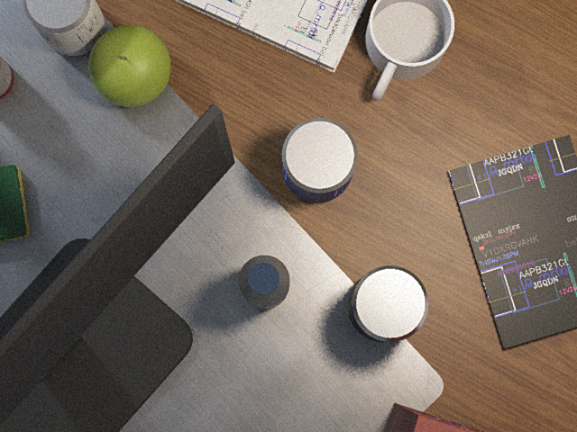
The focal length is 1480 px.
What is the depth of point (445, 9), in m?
1.500
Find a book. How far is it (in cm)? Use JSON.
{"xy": [524, 237], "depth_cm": 153.3}
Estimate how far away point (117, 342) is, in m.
1.523
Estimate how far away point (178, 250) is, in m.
1.542
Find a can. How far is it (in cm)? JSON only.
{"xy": [318, 159], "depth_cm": 144.0}
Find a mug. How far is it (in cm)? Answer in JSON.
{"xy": [407, 38], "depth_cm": 155.8}
